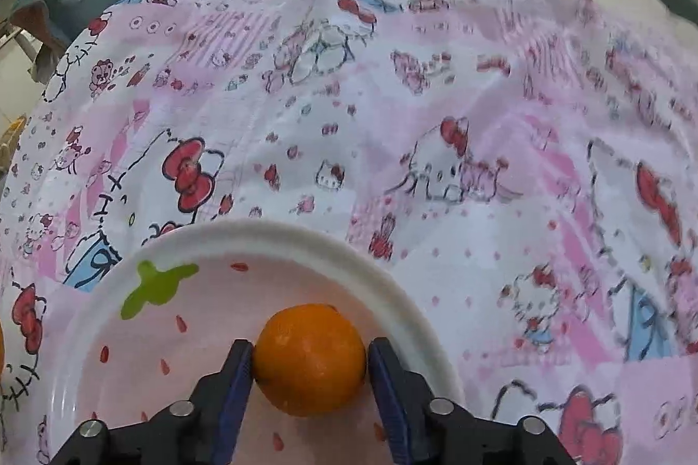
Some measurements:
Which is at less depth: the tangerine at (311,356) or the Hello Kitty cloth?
tangerine
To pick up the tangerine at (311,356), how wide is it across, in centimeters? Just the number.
4.1
